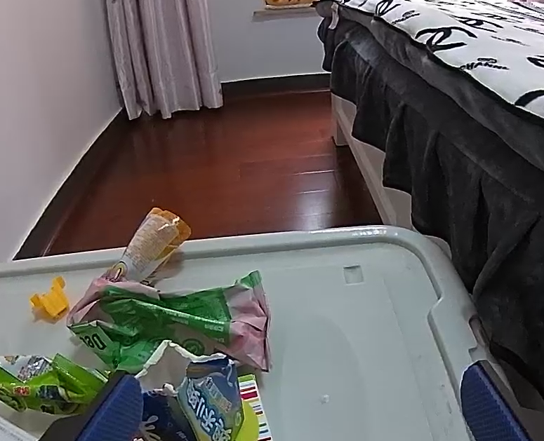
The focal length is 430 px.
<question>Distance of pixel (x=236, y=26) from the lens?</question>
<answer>It's about 198.2 cm away.</answer>
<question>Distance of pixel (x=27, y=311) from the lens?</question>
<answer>It's about 44.7 cm away.</answer>
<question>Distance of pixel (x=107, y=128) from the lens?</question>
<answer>It's about 179.3 cm away.</answer>
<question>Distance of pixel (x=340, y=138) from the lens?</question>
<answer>It's about 154.9 cm away.</answer>
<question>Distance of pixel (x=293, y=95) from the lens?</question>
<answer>It's about 217.0 cm away.</answer>
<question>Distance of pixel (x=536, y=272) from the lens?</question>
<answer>It's about 30.6 cm away.</answer>
